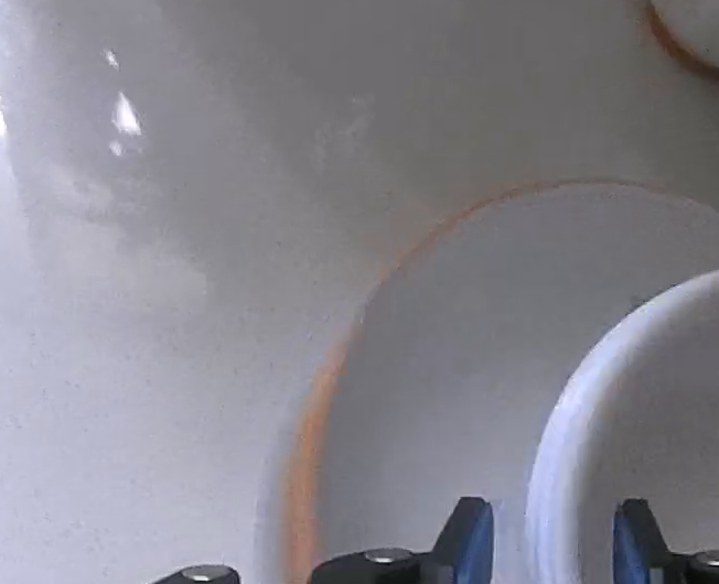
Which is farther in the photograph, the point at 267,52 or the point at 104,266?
the point at 267,52

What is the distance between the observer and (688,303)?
14.5cm

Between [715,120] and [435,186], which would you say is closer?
[435,186]

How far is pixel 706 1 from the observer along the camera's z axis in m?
0.271

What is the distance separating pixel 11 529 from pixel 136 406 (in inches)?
1.91

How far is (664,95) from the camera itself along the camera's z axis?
313 millimetres

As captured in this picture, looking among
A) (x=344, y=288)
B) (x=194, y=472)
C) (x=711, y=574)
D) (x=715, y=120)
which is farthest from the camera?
(x=715, y=120)

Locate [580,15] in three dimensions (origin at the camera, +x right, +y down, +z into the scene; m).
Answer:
(0.086, -0.114, 0.318)

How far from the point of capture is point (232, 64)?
0.269 metres

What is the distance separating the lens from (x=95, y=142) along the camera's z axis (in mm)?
246

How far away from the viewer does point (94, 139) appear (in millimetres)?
247

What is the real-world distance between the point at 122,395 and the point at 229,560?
0.052 m

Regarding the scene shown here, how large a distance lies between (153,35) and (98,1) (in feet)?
0.086

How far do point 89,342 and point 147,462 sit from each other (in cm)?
3.7

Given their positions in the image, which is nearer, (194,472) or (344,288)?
(194,472)

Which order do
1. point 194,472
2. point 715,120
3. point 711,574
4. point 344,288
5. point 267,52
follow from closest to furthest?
point 711,574, point 194,472, point 344,288, point 267,52, point 715,120

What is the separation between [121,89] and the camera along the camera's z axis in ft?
0.838

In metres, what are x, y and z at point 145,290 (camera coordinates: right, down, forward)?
(-0.062, -0.001, 0.232)

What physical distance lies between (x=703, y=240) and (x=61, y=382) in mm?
185

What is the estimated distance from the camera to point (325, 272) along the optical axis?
9.74 inches

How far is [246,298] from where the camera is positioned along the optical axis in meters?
0.238

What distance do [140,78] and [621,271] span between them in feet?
0.534

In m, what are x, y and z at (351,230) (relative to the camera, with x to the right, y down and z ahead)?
(-0.003, -0.019, 0.255)
